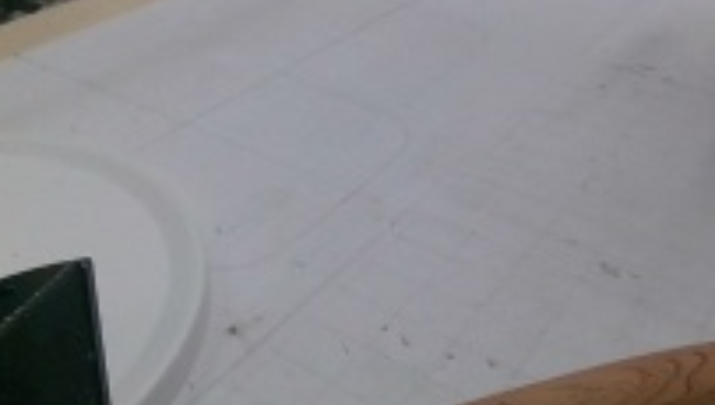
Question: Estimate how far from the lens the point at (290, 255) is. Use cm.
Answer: Close to 30.1cm.

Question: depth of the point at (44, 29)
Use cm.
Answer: About 47.3cm.

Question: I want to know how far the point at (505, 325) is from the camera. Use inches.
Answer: Depth: 10.6in.

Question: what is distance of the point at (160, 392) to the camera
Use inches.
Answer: Around 9.2in.

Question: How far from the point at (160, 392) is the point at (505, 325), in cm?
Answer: Around 12.0cm.

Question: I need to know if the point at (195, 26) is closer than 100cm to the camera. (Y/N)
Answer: Y.

